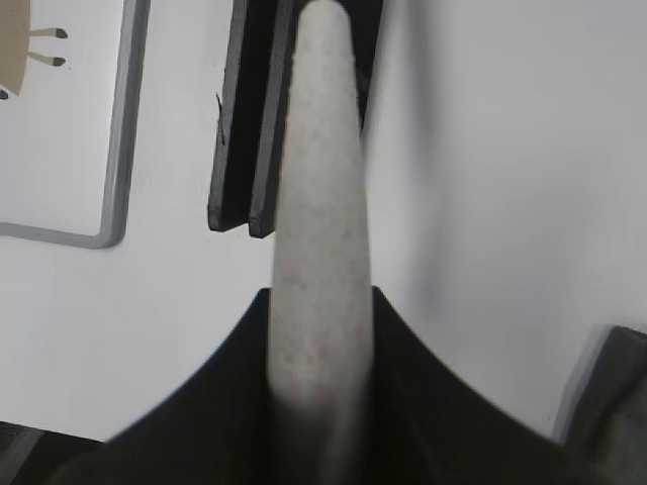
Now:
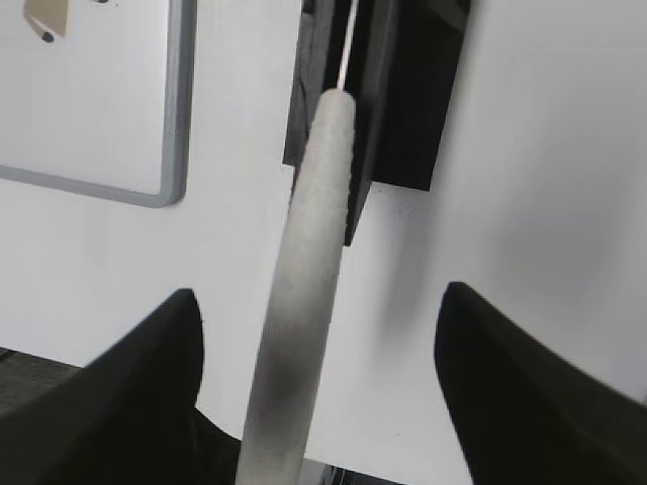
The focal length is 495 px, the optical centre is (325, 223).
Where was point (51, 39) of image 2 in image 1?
[6, 98]
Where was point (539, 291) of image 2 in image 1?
[449, 312]
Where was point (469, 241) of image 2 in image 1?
[385, 269]
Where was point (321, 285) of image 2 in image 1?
moved
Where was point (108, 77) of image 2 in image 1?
[57, 129]
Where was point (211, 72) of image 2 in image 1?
[152, 125]
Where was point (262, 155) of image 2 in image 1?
[197, 196]
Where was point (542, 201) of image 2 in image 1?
[443, 229]
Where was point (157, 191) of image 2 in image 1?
[96, 232]
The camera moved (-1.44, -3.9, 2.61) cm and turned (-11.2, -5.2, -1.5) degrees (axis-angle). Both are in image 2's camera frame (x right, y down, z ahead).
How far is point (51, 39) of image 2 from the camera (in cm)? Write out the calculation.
In image 1: (6, 98)
Lens distortion: small
Without the rotation = (6, 98) rotated by (11.2, 5.2, 1.5) degrees = (51, -10)
Disparity in y = -10 − 39 = -49 px
Pixels from centre = -10 − 223 = -233 px
Depth = (focal length × move down − pixels from centre × move ahead) ÷ disparity = (495 × (-3.9) − (-233) × 2.61) ÷ (-49) = (-1930.5 − (-608.13)) ÷ (-49) = -1322.37 ÷ (-49) = 27.0 cm
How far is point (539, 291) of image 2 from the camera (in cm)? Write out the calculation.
In image 1: (449, 312)
Lens distortion: small
Without the rotation = (449, 312) rotated by (11.2, 5.2, 1.5) degrees = (494, 219)
Disparity in y = 219 − 291 = -72 px
Pixels from centre = 219 − 223 = -4 px
Depth = (focal length × move down − pixels from centre × move ahead) ÷ disparity = (495 × (-3.9) − (-4) × 2.61) ÷ (-72) = (-1930.5 − (-10.44)) ÷ (-72) = -1920.06 ÷ (-72) = 26.7 cm
